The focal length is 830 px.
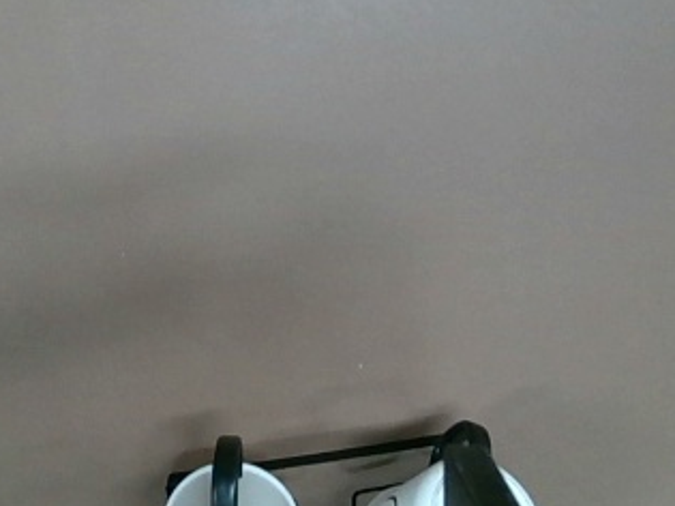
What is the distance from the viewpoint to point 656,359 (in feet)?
2.158

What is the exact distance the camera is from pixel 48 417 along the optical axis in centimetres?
63.0

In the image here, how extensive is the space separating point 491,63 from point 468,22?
0.034m

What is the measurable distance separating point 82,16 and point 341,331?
296 mm

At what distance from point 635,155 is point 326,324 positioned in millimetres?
255

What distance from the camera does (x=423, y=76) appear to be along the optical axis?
586mm

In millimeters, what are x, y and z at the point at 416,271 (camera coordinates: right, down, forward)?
(57, 12, 624)

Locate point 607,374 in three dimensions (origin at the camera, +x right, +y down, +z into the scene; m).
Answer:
(0.201, 0.089, 0.658)

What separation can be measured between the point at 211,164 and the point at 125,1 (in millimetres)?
130

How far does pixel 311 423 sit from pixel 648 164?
313 millimetres

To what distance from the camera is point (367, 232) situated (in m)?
0.613

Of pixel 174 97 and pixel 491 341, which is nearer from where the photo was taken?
pixel 174 97

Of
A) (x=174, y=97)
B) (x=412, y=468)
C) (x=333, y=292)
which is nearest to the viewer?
(x=174, y=97)

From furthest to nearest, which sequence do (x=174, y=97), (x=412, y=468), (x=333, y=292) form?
(x=412, y=468), (x=333, y=292), (x=174, y=97)

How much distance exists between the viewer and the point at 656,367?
2.165 feet

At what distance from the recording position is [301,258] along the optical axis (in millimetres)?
614

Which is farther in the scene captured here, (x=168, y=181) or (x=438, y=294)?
(x=438, y=294)

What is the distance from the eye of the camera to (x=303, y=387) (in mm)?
641

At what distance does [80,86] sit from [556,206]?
1.160 ft

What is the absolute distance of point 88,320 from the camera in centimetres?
61.2

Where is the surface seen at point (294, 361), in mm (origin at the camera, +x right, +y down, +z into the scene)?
(-33, 80, 634)

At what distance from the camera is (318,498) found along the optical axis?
66.5 cm
